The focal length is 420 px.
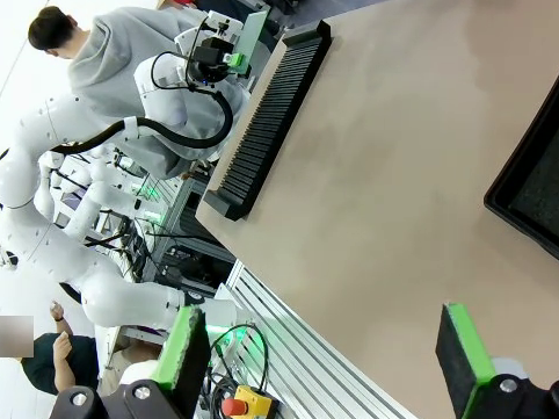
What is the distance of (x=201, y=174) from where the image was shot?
6.603 ft

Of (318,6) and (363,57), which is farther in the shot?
(318,6)

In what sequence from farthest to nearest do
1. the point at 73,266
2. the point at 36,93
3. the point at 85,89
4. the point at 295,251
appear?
the point at 36,93
the point at 85,89
the point at 73,266
the point at 295,251

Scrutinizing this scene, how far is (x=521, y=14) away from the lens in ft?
1.449

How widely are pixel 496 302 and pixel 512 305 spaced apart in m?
0.018

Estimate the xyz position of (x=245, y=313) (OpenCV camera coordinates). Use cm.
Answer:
(-8.8, 26.1, 102.5)

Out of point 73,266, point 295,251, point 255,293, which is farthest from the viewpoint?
point 255,293

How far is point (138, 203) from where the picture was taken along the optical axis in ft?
6.709

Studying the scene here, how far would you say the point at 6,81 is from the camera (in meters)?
3.830

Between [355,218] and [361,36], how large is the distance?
40.6cm

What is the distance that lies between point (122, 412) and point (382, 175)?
20.55 inches

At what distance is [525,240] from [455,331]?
0.995 feet

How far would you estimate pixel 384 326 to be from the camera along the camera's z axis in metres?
0.470

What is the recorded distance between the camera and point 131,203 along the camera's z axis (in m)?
2.025

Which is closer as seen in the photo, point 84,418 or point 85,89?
point 84,418

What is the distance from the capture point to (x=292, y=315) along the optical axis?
0.879 meters

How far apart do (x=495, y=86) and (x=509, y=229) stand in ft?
0.621

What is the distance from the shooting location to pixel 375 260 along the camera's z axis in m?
0.525

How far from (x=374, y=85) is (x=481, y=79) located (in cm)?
23.0

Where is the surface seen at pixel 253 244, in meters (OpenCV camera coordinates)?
(-0.052, 0.068, 0.819)

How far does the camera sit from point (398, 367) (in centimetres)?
42.8

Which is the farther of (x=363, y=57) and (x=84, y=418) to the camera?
(x=363, y=57)

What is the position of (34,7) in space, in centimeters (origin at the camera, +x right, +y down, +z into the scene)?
(-277.8, -218.9, 370.8)
